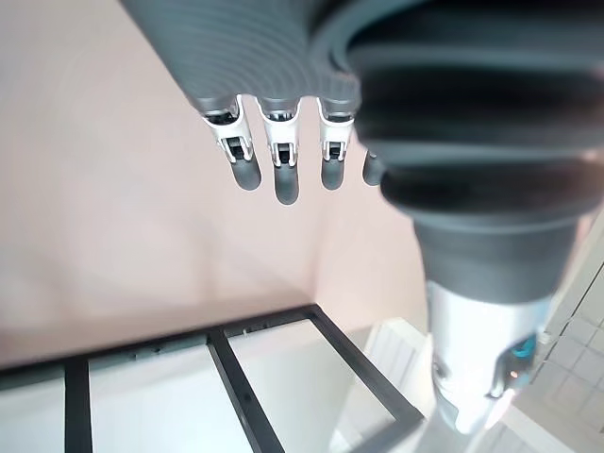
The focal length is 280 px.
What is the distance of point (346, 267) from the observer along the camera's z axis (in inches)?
28.42

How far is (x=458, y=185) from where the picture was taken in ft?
0.15

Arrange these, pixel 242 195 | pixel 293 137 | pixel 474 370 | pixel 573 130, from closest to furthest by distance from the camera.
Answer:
pixel 573 130 → pixel 474 370 → pixel 293 137 → pixel 242 195

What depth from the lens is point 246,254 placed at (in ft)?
1.68

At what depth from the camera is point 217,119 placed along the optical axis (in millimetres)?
98

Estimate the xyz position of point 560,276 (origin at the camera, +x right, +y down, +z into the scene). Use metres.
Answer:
(0.050, 0.008, 0.057)

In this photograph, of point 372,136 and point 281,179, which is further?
point 281,179

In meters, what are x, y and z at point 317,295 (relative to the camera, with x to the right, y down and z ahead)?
(0.016, 0.148, 0.702)

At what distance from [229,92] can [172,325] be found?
500mm

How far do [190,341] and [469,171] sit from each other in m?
0.54

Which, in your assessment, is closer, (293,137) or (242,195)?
(293,137)

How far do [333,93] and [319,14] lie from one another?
0.02 meters

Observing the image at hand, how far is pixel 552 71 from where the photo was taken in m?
0.04

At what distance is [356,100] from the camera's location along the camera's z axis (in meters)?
0.06

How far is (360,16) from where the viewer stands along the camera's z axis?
41mm

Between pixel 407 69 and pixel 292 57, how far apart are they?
22mm

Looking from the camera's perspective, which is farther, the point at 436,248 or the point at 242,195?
the point at 242,195

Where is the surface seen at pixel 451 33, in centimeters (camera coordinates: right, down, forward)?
(1.8, -2.7, 3.7)

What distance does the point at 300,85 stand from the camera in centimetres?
6.0

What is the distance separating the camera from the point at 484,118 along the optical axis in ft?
0.13

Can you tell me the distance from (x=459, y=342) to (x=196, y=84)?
8.4 cm

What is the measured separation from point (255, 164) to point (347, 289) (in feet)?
2.07

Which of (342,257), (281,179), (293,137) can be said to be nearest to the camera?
(293,137)
